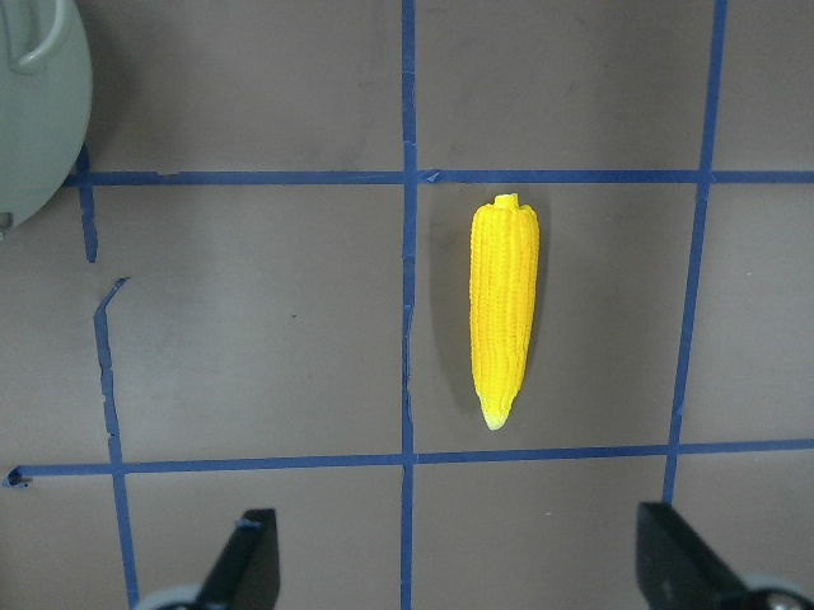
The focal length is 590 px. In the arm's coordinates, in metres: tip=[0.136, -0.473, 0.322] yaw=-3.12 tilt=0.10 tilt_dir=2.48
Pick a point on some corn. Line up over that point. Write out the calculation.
Corn: at (504, 242)
Going straight down, the gripper lands at: (397, 313)
Gap right in the picture ≈ 0.076 m
Gap up in the picture ≈ 0.058 m
Picture right, in the arm's axes = (cos(yaw), sin(yaw)) = (cos(-3.12), sin(-3.12)) = (-1.000, -0.022)
Picture up, in the arm's axes = (-sin(yaw), cos(yaw)) = (0.022, -1.000)
Move = gap right · picture right + gap up · picture up = 0.076 · (-1.000, -0.022) + 0.058 · (0.022, -1.000) = (-0.075, -0.060) m
New position = tip + move = (0.136, -0.473) + (-0.075, -0.060) = (0.061, -0.533) m
Distance to move = √((-0.075)² + (-0.060)²) = 0.096 m
Already lined up (within 0.02 m)? 0.096 ≥ 0.02, so no
